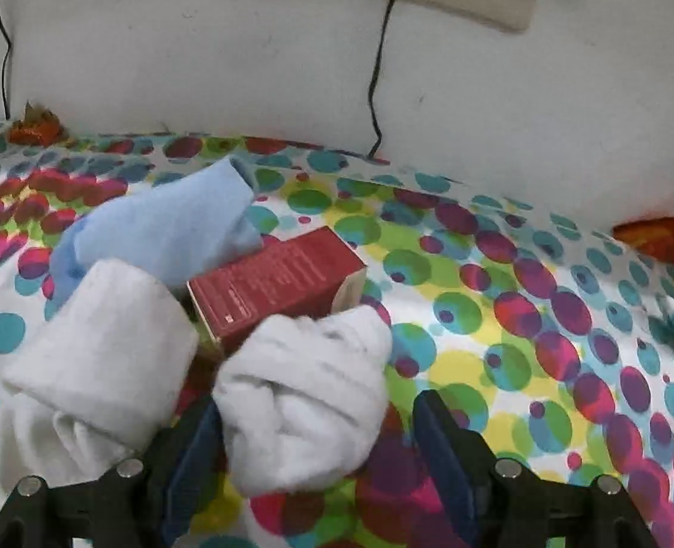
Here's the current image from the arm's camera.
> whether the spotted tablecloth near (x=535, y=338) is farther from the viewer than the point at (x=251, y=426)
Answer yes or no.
Yes
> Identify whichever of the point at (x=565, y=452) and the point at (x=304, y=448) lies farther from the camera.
The point at (x=565, y=452)
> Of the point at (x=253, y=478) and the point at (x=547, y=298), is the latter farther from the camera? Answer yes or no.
Yes
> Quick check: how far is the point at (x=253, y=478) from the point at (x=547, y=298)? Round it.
About 7 in
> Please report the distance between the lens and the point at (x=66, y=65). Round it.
About 9 in
